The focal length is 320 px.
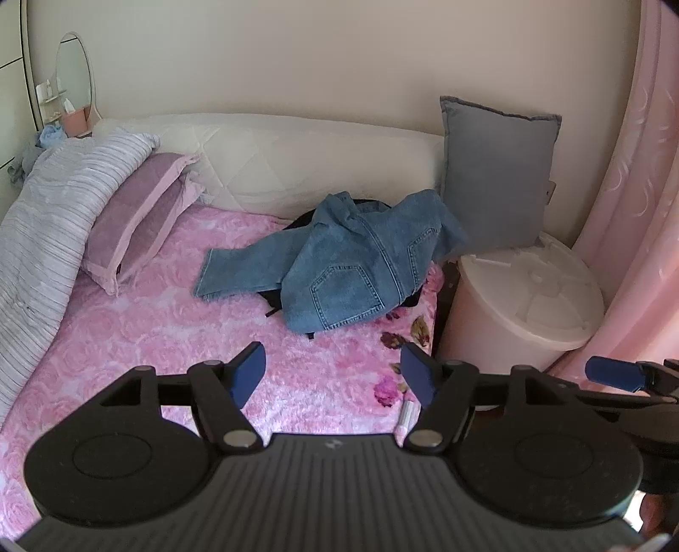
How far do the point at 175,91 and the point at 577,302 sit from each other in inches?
60.95

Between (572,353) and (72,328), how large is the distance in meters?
1.364

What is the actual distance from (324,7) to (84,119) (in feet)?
4.533

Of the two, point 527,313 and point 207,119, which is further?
point 207,119

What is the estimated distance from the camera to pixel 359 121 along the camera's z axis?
35.31 inches

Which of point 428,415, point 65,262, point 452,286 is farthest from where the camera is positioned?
point 452,286

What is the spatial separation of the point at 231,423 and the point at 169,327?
27.09 inches

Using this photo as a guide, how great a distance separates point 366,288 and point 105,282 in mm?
678

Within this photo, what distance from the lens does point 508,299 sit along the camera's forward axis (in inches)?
27.82

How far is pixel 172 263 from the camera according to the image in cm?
80.8

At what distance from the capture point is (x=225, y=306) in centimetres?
70.8

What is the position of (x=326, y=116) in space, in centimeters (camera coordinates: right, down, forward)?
(-2.7, -49.0, 91.2)

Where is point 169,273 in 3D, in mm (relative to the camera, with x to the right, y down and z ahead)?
(-451, 3, 779)

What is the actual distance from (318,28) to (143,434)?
102.6cm

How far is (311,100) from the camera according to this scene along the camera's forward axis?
0.889m

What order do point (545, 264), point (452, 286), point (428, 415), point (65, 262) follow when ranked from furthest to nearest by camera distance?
point (452, 286) → point (545, 264) → point (65, 262) → point (428, 415)

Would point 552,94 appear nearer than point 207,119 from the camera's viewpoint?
Yes

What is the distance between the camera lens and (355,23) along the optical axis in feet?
2.314

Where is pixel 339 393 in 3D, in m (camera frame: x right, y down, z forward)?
(0.009, 0.226, 0.559)

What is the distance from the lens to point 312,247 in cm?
70.0

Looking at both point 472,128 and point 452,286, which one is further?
point 452,286

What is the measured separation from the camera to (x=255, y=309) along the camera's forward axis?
70.6 centimetres

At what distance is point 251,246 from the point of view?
0.801 meters
